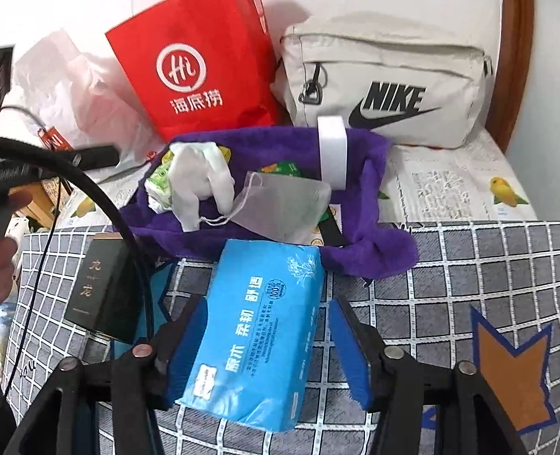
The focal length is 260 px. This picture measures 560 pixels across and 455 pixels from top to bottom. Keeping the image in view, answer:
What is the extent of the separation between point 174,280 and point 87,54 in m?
0.562

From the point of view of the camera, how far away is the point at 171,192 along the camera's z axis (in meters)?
0.290

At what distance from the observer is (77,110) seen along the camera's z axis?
0.311m

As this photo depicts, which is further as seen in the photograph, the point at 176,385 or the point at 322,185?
the point at 322,185

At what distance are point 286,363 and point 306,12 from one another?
51.7 cm

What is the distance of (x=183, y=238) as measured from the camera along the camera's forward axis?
0.920 feet

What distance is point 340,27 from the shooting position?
28.7cm

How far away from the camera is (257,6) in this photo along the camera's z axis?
30.0 centimetres

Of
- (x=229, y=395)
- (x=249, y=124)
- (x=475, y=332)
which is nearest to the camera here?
(x=229, y=395)

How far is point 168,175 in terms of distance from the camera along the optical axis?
28.9cm

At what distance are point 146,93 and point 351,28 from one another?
0.347 metres

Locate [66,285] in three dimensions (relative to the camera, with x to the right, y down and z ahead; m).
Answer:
(-0.343, 0.093, 0.315)

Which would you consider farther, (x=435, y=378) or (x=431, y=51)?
(x=431, y=51)

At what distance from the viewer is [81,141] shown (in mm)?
347

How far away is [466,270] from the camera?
0.228 m

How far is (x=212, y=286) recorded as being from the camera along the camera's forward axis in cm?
21.9

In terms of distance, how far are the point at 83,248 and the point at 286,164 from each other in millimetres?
352

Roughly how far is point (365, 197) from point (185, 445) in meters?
0.321

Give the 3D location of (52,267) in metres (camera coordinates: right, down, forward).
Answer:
(-0.413, 0.072, 0.343)

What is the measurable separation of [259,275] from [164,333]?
132 mm

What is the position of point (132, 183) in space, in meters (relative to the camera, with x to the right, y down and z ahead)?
(-0.274, -0.083, 0.434)

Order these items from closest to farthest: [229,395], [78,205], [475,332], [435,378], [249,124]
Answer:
[435,378], [229,395], [475,332], [249,124], [78,205]

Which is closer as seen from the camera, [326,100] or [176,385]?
[176,385]
